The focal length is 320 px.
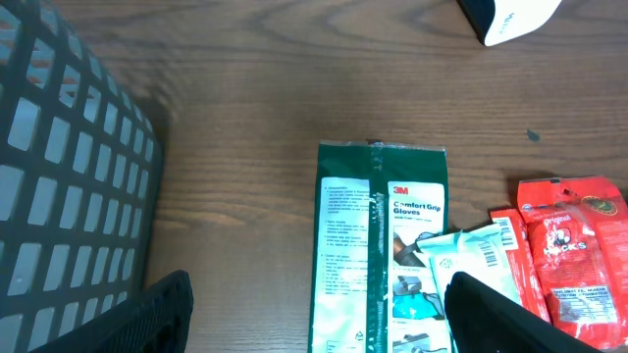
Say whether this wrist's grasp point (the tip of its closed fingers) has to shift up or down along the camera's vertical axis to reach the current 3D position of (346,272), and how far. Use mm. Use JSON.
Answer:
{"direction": "down", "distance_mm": 60}

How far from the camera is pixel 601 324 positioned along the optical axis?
27.4 centimetres

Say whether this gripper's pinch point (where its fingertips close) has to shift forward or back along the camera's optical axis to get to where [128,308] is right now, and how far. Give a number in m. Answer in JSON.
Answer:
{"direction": "back", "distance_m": 0.024}

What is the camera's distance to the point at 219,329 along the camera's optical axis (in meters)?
0.309

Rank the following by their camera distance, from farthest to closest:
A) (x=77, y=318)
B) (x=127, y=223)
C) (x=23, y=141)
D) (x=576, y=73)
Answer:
1. (x=576, y=73)
2. (x=127, y=223)
3. (x=77, y=318)
4. (x=23, y=141)

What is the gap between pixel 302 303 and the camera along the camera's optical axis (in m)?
0.314

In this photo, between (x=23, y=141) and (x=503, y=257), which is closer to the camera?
(x=23, y=141)

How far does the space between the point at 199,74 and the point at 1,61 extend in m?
0.245

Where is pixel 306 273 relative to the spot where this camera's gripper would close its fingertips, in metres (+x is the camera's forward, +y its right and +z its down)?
(0.226, -0.009, 0.064)

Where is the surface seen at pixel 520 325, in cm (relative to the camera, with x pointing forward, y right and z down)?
(6.3, 4.1, 2.9)

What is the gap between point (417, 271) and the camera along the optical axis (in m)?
0.304

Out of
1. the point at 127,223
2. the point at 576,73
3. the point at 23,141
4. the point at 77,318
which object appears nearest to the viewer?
the point at 23,141

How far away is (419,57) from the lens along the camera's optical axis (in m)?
0.384

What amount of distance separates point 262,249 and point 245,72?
210 mm

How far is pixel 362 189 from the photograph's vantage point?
1.088ft

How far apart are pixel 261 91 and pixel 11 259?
27.5 centimetres

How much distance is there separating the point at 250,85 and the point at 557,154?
35.6cm

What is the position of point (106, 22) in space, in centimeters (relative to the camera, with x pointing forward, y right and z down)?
(40.6, -27.1, -19.9)

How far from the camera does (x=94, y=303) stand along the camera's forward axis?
226 millimetres

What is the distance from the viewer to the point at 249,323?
12.21 inches

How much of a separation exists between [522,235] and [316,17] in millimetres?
342

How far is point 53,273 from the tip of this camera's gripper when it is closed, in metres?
0.178

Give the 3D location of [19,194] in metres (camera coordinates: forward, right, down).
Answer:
(0.159, -0.150, 0.009)

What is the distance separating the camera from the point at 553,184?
12.72 inches

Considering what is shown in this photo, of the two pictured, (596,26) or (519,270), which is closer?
(519,270)

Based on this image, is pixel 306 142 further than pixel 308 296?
Yes

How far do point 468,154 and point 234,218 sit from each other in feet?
0.868
